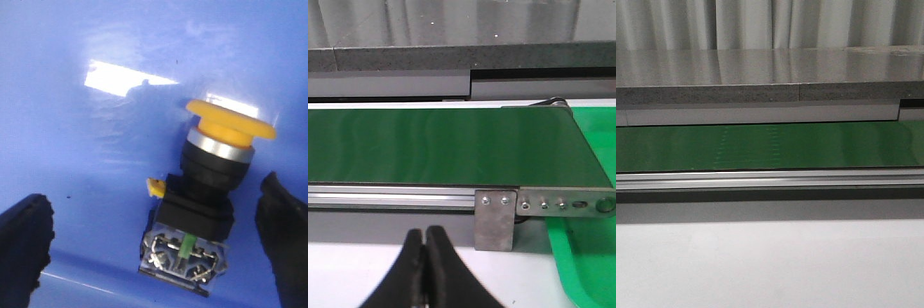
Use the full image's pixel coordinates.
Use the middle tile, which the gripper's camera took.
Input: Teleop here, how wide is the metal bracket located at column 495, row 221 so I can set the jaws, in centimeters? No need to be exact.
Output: 3
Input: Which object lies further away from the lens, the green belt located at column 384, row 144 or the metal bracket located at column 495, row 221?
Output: green belt
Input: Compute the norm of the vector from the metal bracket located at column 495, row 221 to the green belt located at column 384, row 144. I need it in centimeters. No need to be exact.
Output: 14
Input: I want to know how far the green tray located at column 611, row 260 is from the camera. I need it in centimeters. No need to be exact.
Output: 30
